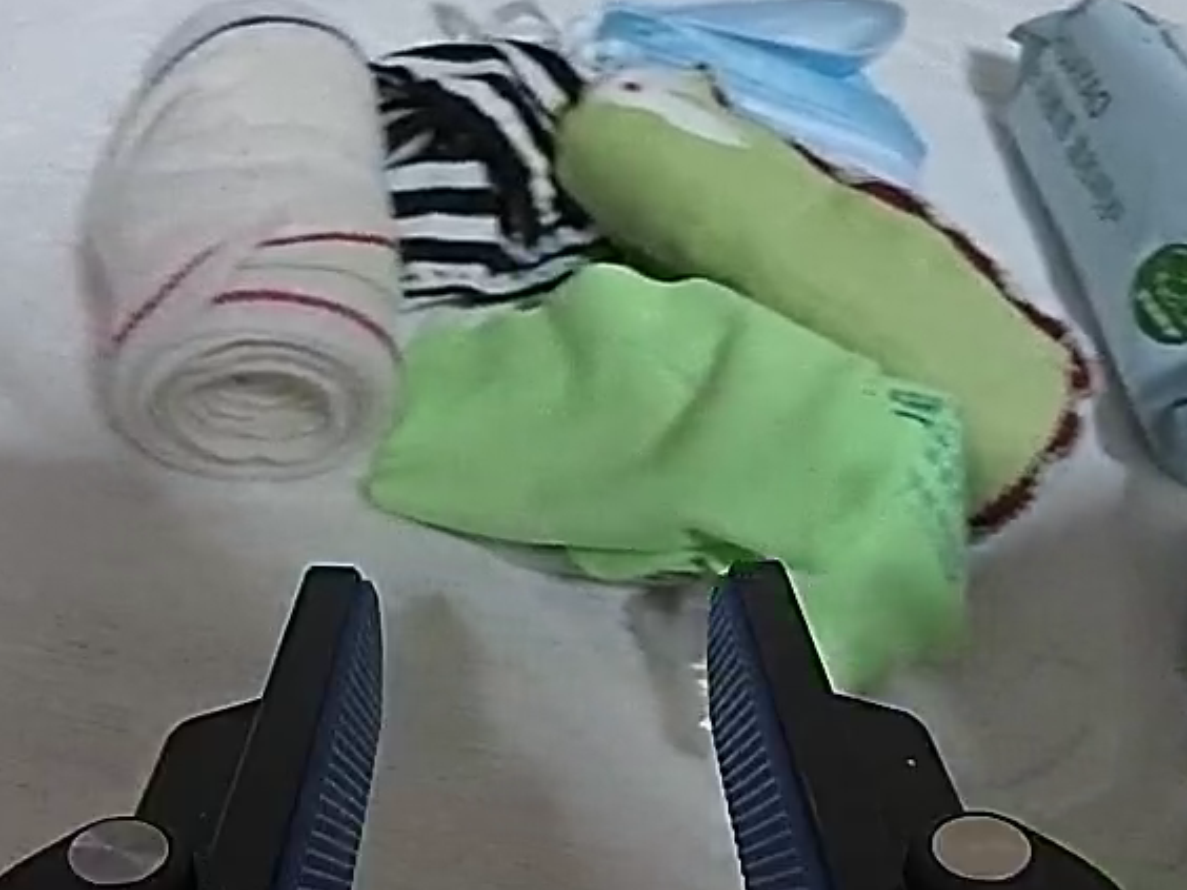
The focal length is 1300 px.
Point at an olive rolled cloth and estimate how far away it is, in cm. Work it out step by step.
Position in the image: (836, 291)
Endpoints: (599, 86), (1053, 449)
Apparent size = √((1053 − 599)² + (449 − 86)²) = 581 px
Physical size ≈ 10.7 cm
Distance = focal length × physical size ÷ apparent size = 1300 × 10.7 ÷ 581 = 23.9 cm
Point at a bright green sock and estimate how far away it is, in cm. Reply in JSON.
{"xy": [689, 438], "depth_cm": 19.3}
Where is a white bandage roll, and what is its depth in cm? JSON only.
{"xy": [247, 270], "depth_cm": 18.0}
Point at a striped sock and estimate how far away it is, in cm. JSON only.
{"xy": [478, 186], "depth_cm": 24.8}
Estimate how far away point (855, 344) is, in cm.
22.2
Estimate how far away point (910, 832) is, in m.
0.081
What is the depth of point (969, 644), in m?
0.221
